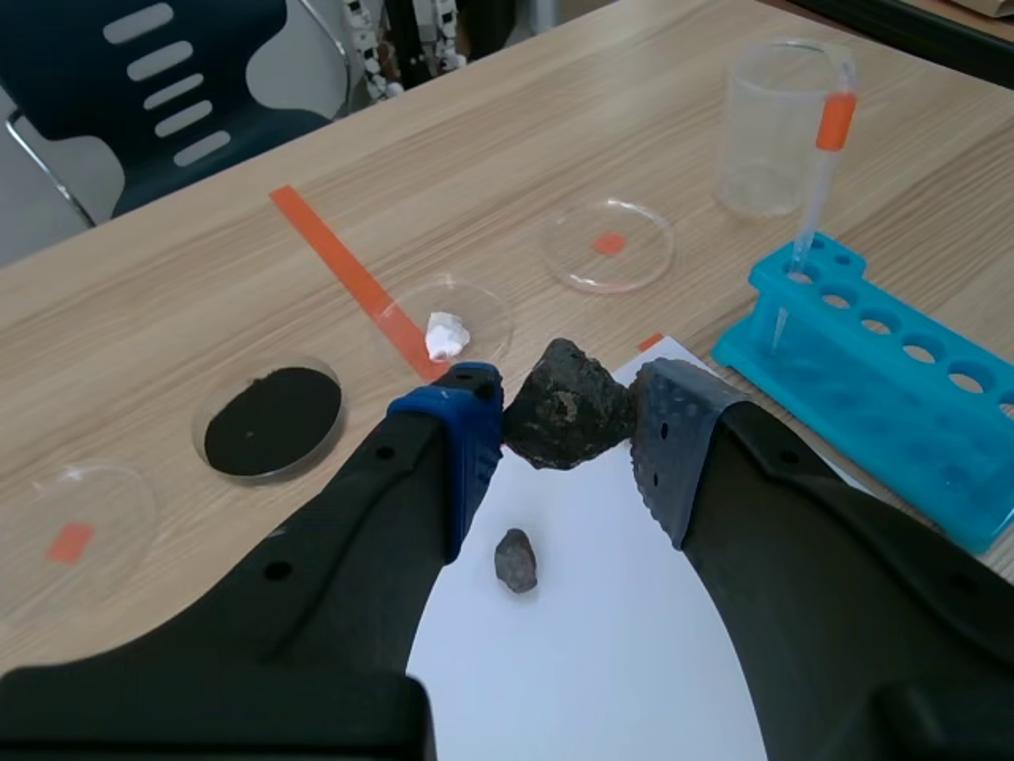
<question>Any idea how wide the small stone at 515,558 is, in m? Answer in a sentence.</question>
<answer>It's about 0.019 m across.</answer>
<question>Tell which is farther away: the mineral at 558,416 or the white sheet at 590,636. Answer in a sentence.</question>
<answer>My answer is the white sheet.</answer>
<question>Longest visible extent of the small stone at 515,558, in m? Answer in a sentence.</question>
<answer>It's 0.030 m long.</answer>
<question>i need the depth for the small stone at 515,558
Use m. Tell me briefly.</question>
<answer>0.287 m.</answer>
